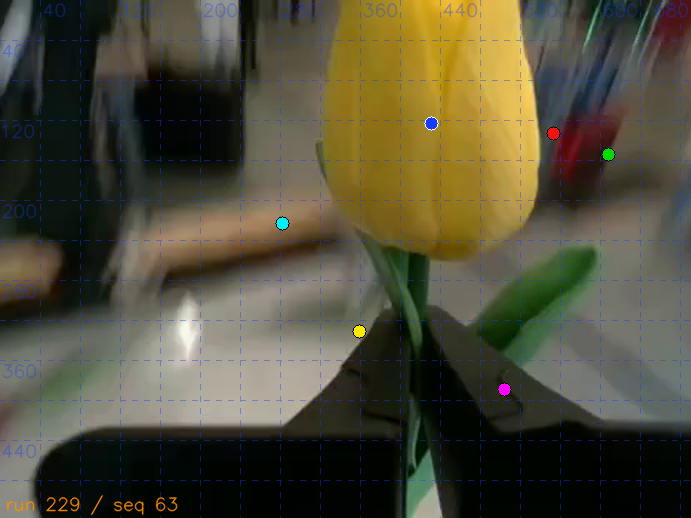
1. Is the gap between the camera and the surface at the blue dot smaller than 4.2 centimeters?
no
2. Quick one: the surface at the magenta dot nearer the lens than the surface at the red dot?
yes
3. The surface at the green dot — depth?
291.9 centimeters from the camera.
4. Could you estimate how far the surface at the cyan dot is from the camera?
Depth: 84.9 centimeters.
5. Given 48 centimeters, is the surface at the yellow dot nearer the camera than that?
no
